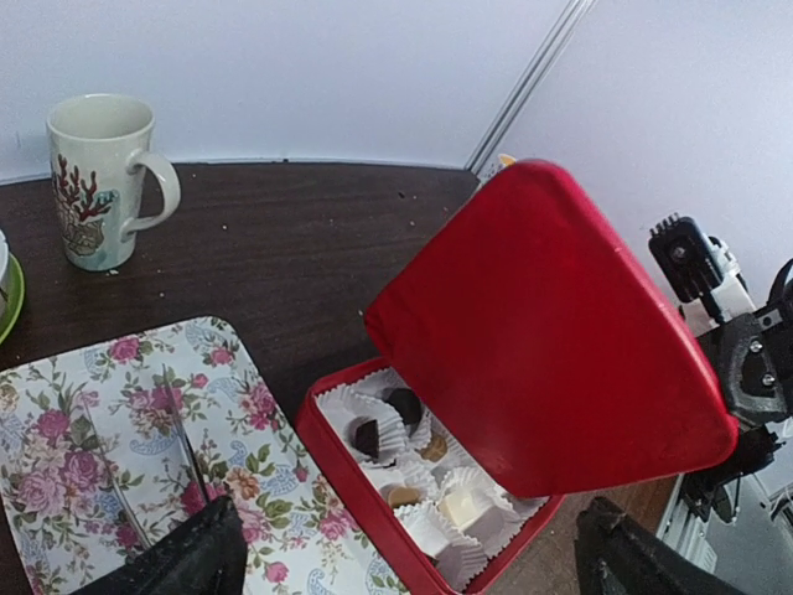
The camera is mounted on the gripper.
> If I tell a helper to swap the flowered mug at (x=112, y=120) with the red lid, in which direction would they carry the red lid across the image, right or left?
left
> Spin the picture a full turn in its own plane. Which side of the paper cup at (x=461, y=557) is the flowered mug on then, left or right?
left
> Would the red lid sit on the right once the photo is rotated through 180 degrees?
no
